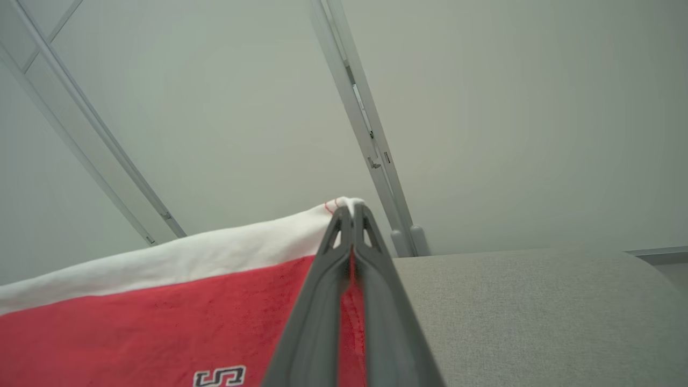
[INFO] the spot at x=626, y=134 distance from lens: 0.495 metres.
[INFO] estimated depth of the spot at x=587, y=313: 0.297 metres.
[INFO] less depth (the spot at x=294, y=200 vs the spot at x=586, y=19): The spot at x=586, y=19.
